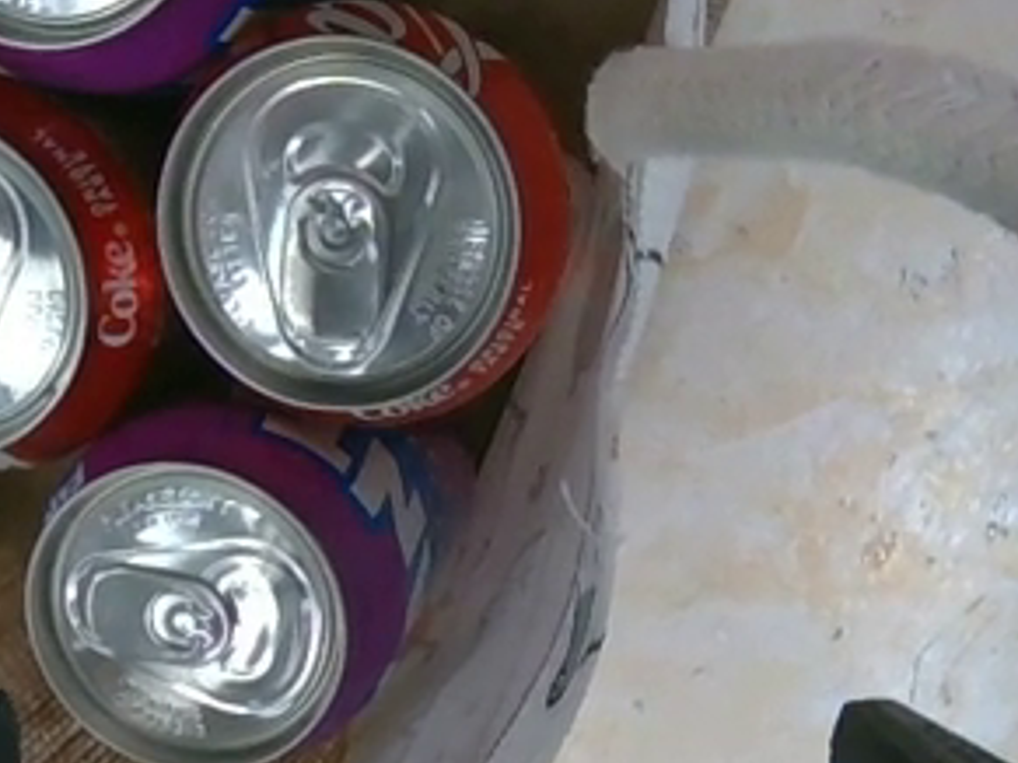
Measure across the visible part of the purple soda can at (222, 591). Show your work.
Actual size ~ 6.2 cm
Opposite edges: (33, 561), (409, 621)
Apparent size = sqrt((409 - 33)**2 + (621 - 561)**2) = 381 px
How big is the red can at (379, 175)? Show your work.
Actual size ~ 6.0 cm
Opposite edges: (302, 408), (433, 17)
Apparent size = sqrt((433 - 302)**2 + (408 - 17)**2) = 412 px
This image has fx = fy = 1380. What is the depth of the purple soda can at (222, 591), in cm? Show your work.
Distance = focal length * actual size / apparent size = 1380 * 6.2 / 381 = 22.5 cm
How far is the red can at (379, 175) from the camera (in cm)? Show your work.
Distance = focal length * actual size / apparent size = 1380 * 6.0 / 412 = 20.1 cm
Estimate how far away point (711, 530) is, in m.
0.325
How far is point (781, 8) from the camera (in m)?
0.290
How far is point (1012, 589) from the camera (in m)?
0.319
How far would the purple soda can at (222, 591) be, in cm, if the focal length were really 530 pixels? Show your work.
Distance = focal length * actual size / apparent size = 530 * 6.2 / 381 = 8.6 cm
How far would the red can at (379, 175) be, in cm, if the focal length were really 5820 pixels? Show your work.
Distance = focal length * actual size / apparent size = 5820 * 6.0 / 412 = 84.8 cm
